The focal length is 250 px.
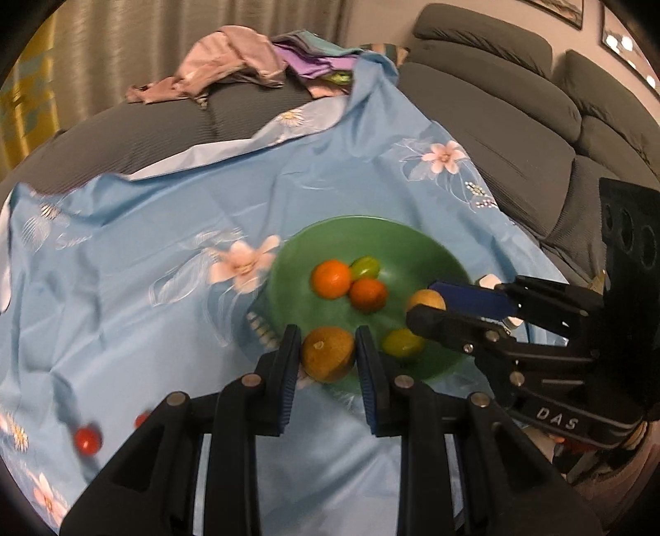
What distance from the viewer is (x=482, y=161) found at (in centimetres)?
54.8

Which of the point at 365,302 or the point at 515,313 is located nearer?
the point at 515,313

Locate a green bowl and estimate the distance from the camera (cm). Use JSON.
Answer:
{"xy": [417, 243], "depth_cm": 29.3}

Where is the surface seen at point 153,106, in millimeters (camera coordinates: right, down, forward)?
(-374, -345, 349)

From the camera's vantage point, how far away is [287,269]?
251mm

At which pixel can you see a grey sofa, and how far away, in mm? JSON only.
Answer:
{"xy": [487, 136], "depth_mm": 545}

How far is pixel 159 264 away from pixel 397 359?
1.066 feet

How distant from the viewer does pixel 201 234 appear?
343 mm

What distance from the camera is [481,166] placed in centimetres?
55.0

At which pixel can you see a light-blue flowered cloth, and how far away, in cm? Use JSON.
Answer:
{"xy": [136, 264], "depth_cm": 28.8}

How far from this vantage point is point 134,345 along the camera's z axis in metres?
0.217

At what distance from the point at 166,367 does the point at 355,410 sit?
198 millimetres

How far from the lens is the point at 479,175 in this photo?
19.83 inches

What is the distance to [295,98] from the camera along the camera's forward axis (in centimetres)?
53.1

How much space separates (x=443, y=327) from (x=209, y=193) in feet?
1.448

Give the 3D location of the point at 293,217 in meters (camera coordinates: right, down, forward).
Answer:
(-0.060, -0.082, 0.390)

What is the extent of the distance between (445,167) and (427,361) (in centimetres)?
50.9

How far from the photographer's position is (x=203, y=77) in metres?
0.369

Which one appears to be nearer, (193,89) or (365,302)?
(365,302)

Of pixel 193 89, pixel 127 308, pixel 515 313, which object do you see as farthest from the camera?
pixel 193 89
